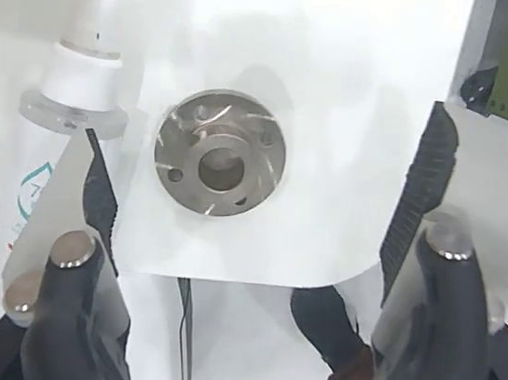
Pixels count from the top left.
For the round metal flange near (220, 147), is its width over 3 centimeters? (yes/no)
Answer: yes
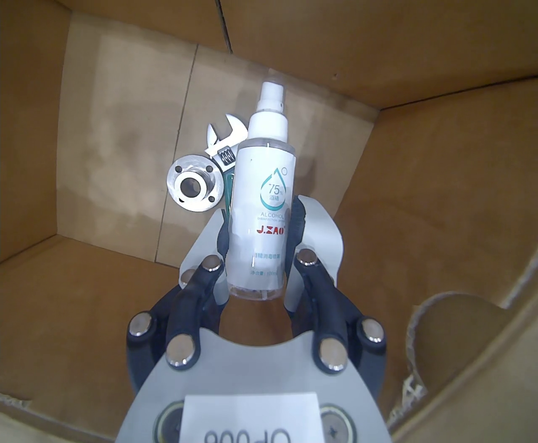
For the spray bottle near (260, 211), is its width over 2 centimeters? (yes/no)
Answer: yes
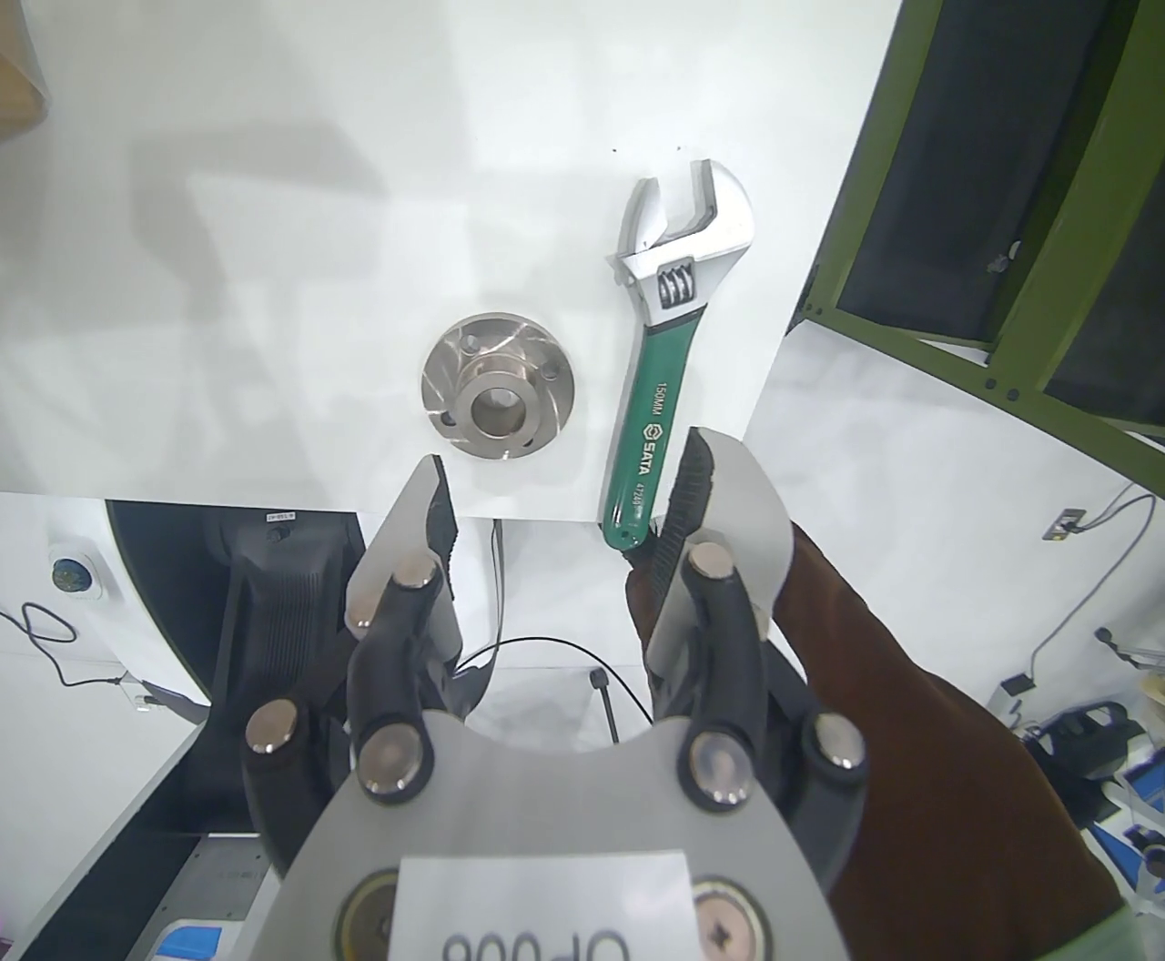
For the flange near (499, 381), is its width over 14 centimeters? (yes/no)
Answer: no
